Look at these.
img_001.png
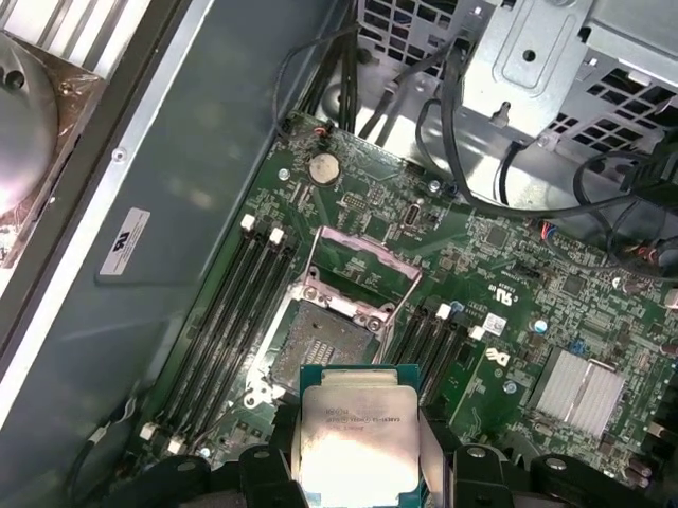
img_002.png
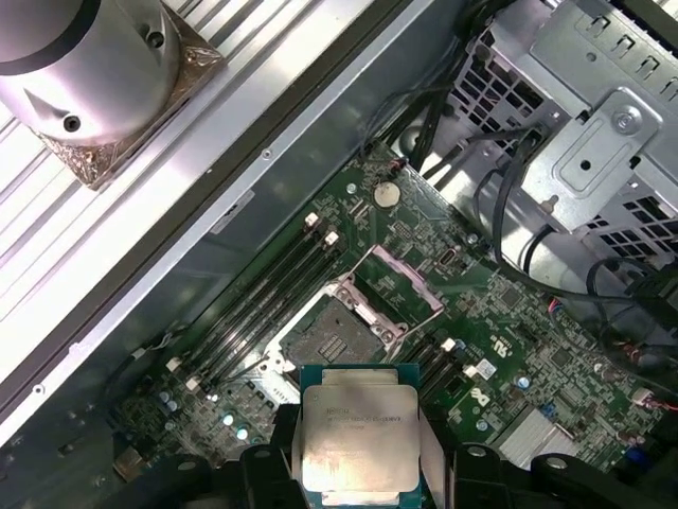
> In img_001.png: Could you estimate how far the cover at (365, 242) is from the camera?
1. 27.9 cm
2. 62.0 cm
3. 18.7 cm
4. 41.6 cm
1
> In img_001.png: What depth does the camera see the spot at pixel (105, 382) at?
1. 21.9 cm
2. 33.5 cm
1
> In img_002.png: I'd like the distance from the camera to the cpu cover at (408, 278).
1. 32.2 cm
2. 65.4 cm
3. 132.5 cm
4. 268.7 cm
1
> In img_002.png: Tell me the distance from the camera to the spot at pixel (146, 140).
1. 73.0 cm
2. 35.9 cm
2
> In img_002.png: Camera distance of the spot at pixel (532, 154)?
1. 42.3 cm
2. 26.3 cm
2
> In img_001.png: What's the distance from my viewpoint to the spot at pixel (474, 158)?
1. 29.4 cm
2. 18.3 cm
1
